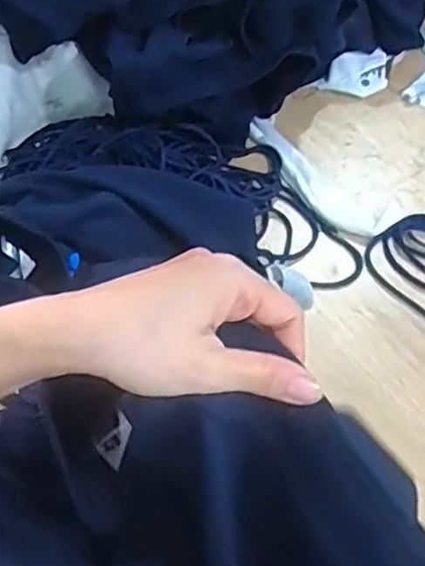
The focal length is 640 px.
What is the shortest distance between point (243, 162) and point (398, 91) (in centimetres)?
20.4

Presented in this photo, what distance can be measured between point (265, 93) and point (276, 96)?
1.8 centimetres

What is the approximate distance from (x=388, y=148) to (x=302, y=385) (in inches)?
16.86

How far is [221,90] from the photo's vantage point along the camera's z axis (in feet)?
1.86

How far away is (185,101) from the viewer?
1.852 ft

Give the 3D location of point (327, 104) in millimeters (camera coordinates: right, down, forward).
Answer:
(125, -196, 705)

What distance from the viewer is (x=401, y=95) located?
2.353ft

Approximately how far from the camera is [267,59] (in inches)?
22.75

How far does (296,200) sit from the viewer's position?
630mm

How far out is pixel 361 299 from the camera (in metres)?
0.59

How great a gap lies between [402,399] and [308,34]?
32.5 cm

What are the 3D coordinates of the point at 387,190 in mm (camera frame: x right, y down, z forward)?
(168, -93, 653)

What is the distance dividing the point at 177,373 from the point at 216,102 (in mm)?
356

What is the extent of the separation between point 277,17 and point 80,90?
21.4cm

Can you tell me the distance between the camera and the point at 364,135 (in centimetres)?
68.4

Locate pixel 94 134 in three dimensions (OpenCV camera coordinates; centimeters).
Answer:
(-11.1, -14.2, 58.8)

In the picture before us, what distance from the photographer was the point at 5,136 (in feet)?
1.96

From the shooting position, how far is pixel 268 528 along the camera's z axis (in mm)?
401
